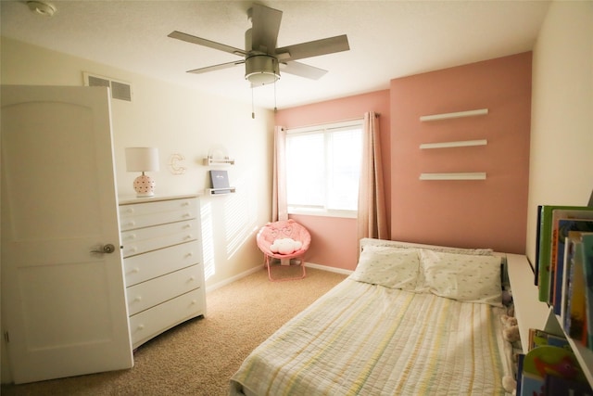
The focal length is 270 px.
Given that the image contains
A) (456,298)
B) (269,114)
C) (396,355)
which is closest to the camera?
(396,355)

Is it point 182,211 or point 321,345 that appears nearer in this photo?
point 321,345

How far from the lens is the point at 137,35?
1.97 m

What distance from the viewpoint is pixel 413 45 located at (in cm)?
222

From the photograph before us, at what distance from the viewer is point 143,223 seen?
231 centimetres

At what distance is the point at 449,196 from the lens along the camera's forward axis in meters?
2.82

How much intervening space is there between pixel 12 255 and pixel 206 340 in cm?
153

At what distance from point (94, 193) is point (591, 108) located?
2778 mm

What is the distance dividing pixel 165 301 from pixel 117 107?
1878 millimetres

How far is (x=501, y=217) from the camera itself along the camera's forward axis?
2.60 meters

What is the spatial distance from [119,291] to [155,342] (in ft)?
2.24

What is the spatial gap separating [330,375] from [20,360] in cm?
220

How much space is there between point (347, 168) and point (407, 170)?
0.94 metres

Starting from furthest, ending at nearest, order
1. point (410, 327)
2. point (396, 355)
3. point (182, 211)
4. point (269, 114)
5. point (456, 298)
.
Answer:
1. point (269, 114)
2. point (182, 211)
3. point (456, 298)
4. point (410, 327)
5. point (396, 355)

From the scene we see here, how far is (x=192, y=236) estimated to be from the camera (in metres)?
2.71

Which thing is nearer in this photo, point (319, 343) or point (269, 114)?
point (319, 343)

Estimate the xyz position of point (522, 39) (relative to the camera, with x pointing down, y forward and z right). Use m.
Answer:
(-1.26, 2.16, 1.80)

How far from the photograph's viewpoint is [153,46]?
215 centimetres

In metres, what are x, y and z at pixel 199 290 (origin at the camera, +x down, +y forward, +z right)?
(0.94, 2.76, -0.99)

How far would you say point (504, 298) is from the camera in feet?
6.87

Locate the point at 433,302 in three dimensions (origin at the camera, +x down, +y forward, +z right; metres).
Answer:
(0.82, 2.11, 1.06)

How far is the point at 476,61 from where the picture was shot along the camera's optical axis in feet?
8.48

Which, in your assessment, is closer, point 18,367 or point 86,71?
point 18,367
